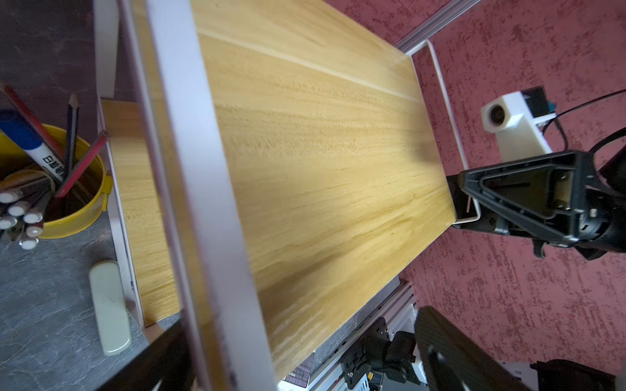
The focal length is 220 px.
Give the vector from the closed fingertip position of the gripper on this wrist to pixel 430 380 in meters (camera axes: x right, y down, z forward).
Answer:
(0.046, 0.017, -0.011)

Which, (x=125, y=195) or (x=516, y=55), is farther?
(x=516, y=55)

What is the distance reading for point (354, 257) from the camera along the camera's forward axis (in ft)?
0.400

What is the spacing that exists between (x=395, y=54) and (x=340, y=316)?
24.1cm

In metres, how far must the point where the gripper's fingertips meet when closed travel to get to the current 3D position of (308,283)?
0.013

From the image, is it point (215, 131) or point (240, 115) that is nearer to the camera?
point (215, 131)

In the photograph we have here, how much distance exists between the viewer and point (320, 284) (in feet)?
0.335

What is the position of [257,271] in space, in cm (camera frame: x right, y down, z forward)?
(-2.0, 2.8, 8.3)

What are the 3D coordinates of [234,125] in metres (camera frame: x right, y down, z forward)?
(-0.031, -0.026, 0.089)

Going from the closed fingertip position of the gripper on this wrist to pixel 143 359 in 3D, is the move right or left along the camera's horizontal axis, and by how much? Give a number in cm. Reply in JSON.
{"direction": "left", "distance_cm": 5.1}

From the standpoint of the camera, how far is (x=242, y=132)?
0.298ft

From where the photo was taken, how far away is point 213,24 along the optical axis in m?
0.092

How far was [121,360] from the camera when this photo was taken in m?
0.290

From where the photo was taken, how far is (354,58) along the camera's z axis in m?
0.168

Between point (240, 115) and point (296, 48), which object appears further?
point (296, 48)

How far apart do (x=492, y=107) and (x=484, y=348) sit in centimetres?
75.7

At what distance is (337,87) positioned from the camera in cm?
14.5

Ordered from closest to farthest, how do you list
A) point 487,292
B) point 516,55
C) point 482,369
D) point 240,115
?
point 482,369
point 240,115
point 516,55
point 487,292

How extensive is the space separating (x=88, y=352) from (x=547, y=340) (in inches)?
37.36

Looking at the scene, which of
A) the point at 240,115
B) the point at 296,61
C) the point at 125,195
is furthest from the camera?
the point at 125,195

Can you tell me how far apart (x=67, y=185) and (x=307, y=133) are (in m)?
0.266

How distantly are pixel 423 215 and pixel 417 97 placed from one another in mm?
130

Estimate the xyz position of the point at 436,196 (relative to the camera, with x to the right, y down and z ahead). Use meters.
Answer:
(0.133, 0.002, 0.232)

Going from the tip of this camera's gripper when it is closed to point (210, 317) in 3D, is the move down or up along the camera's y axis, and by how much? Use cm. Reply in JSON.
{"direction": "up", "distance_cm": 2.1}

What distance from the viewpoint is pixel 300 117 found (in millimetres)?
116

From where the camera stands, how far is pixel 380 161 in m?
0.162

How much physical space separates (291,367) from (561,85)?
30.04 inches
